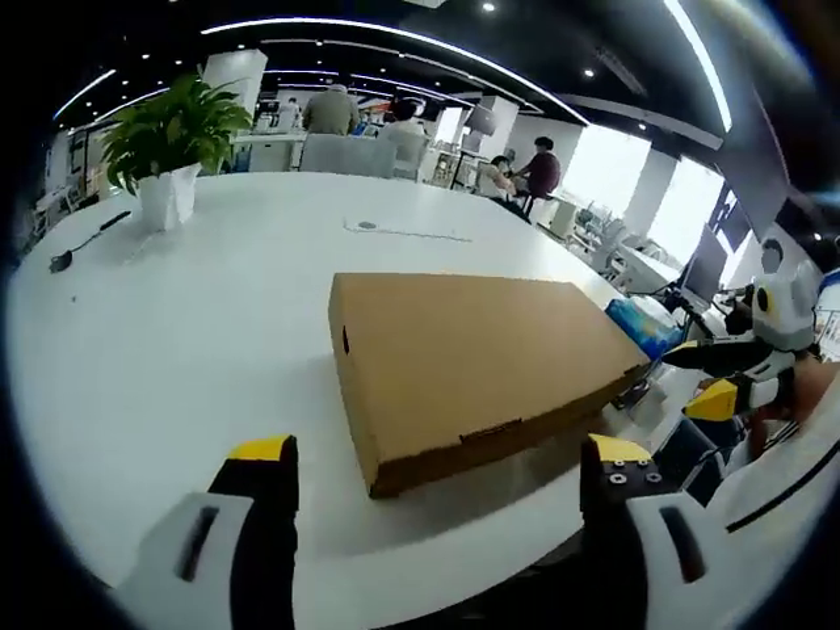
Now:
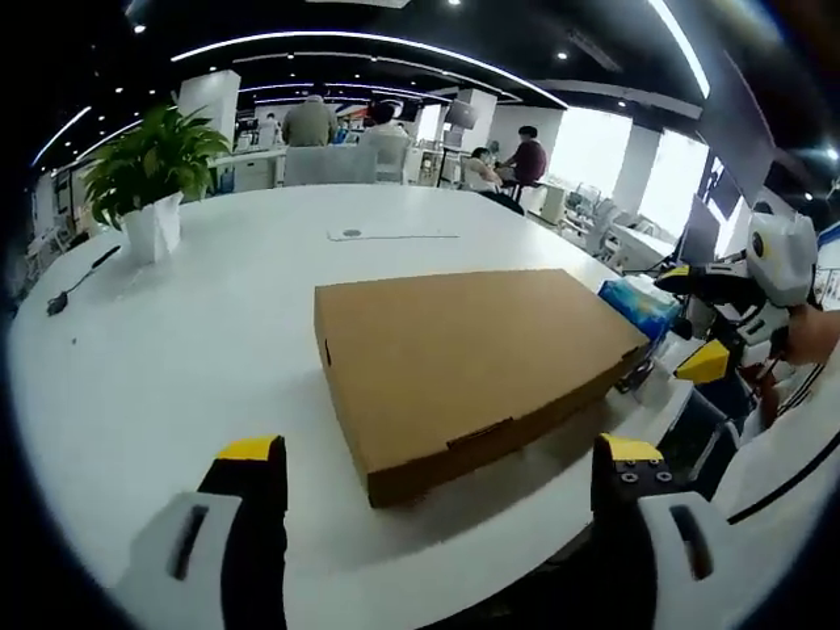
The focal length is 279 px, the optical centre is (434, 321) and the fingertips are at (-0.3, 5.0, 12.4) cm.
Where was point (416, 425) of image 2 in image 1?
[427, 419]
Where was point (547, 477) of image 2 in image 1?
[535, 485]
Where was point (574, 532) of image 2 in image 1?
[562, 537]
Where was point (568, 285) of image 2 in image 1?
[577, 299]
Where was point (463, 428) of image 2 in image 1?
[475, 425]
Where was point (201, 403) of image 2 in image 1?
[205, 382]
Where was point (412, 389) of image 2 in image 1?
[431, 382]
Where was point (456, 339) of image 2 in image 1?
[473, 338]
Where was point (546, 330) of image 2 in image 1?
[557, 339]
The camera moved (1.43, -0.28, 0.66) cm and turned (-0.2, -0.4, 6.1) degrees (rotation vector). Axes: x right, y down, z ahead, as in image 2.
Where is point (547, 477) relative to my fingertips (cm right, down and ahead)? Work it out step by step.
Same point in image 1: (535, 485)
Lens distortion: too large to triangulate
Estimated depth ≈ 20.2 cm
Right of the camera ≈ 10.0 cm
Down from the camera ≈ 13.7 cm
Offset = (right, down, depth) − fingertips = (10.0, 13.7, 20.2) − (-0.3, 5.0, 12.4) = (10.3, 8.7, 7.8) cm
Would the fingertips close on that exact spot? no
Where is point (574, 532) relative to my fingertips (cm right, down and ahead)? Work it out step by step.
Same point in image 1: (562, 537)
Lens distortion: too large to triangulate
Estimated depth ≈ 15.8 cm
Right of the camera ≈ 11.5 cm
Down from the camera ≈ 17.4 cm
Offset = (right, down, depth) − fingertips = (11.5, 17.4, 15.8) − (-0.3, 5.0, 12.4) = (11.8, 12.4, 3.4) cm
Would the fingertips close on that exact spot? no
